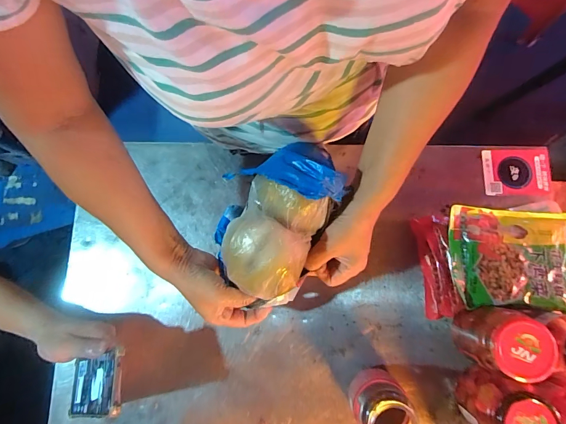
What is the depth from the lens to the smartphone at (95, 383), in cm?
46.8
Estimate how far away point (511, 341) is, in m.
0.422
